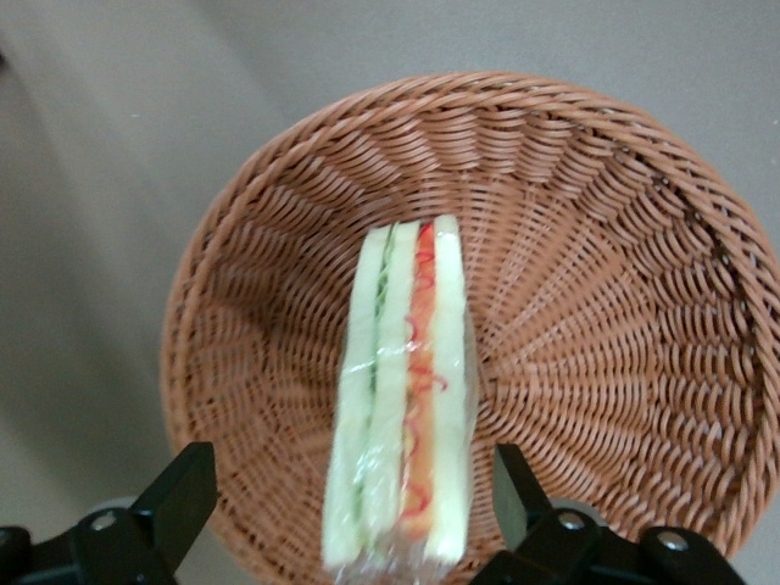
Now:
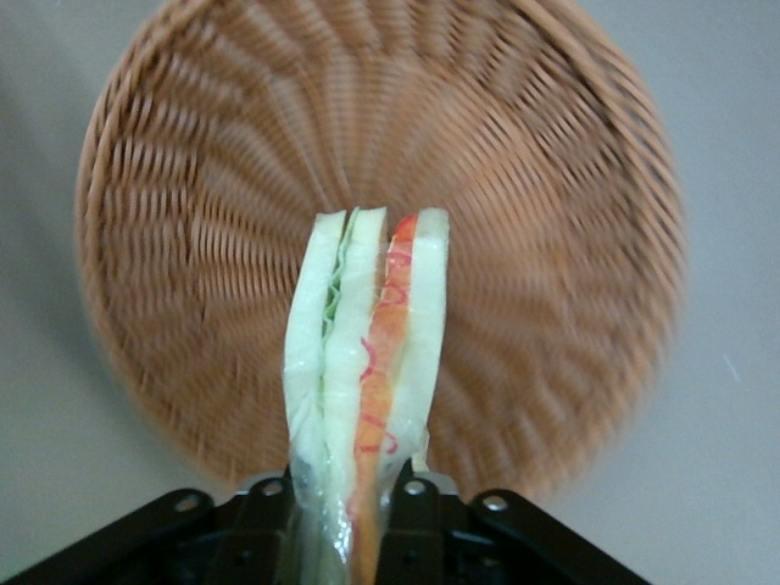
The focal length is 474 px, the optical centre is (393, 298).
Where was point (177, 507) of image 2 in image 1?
on the gripper
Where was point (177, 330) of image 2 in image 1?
[256, 444]
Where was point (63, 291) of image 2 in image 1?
[124, 398]
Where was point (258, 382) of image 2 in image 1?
hidden
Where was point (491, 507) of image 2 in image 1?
on the gripper
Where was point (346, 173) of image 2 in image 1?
hidden
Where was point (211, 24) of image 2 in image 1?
[318, 157]
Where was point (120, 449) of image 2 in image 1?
hidden
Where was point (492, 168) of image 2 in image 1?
[584, 284]
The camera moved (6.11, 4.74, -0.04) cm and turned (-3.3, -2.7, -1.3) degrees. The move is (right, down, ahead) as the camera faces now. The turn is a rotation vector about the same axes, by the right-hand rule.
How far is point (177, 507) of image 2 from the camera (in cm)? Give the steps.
Same point in image 1: it moves with the camera, so can't triangulate
Depth by eye ≈ 10.7 cm
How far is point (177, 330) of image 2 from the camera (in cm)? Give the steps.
Same point in image 1: (256, 444)
Lens distortion: small
Corrected for the turn = (256, 444) rotated by (3.3, 2.7, 1.3) degrees = (279, 410)
Disparity in x = 279 - 177 = 102 px
Pixels from centre = 279 - 393 = -114 px
Depth = (focal length × move right - pixels from centre × move ahead) / disparity = (474 × 6.11 - (-114) × (-0.04)) / 102 = (2896.14 - 4.56) / 102 = 2891.58 / 102 = 28.3 cm
